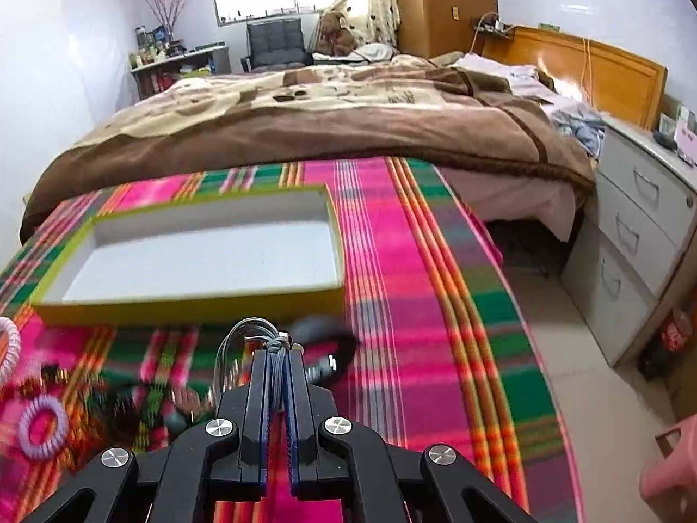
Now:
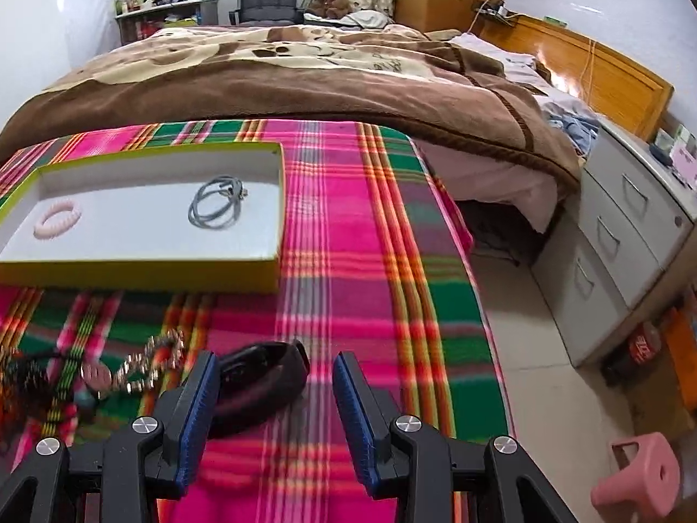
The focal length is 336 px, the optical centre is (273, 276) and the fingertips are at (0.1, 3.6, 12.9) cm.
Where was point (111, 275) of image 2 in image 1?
[185, 311]
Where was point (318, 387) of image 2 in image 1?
[390, 390]
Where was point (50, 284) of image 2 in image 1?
[122, 323]
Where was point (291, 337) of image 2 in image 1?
[362, 351]
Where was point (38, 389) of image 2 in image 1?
[127, 416]
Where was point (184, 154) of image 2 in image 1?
[235, 200]
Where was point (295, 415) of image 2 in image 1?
[374, 416]
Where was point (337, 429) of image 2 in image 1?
[410, 424]
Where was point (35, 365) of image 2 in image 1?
[123, 394]
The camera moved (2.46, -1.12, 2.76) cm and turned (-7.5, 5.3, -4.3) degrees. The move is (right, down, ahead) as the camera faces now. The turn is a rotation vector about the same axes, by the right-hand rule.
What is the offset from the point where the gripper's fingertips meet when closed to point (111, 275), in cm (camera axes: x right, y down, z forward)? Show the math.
In image 1: (185, 311)
Lens distortion: too large to triangulate
Depth by eye ≈ 20.3 cm
Right of the camera ≈ -10.7 cm
Down from the camera ≈ -0.1 cm
Offset = (right, down, depth) - fingertips = (-10.7, -0.1, 20.3) - (0.1, 3.6, 12.9) = (-10.8, -3.7, 7.4) cm
Between the fingers? no
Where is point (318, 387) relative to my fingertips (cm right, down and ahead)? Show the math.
In image 1: (390, 390)
Lens distortion: too large to triangulate
Depth by eye ≈ 17.2 cm
Right of the camera ≈ 2.4 cm
Down from the camera ≈ 6.0 cm
Offset = (right, down, depth) - fingertips = (2.4, 6.0, 17.2) - (0.1, 3.6, 12.9) = (2.3, 2.4, 4.3) cm
Between the fingers? no
